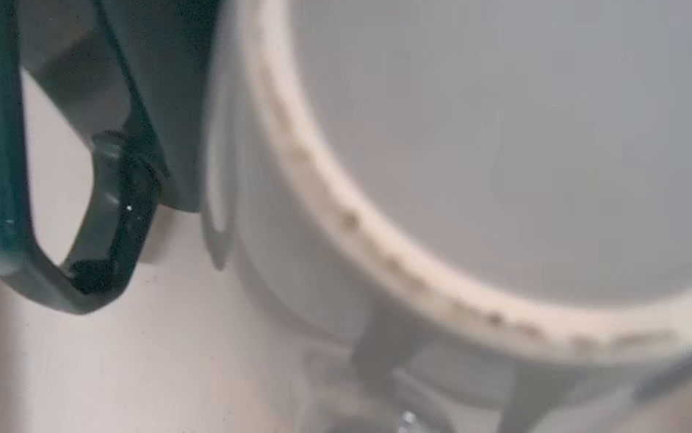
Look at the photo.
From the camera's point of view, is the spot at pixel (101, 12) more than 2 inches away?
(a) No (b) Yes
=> (b)
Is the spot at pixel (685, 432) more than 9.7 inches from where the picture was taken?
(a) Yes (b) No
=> (b)
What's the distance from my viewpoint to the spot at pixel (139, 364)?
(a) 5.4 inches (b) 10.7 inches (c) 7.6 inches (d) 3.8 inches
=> (a)
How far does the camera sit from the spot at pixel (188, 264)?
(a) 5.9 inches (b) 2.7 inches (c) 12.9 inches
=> (a)
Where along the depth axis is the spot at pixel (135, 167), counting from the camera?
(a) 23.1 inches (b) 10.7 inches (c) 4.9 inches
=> (c)
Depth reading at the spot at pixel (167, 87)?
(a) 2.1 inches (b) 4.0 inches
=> (b)
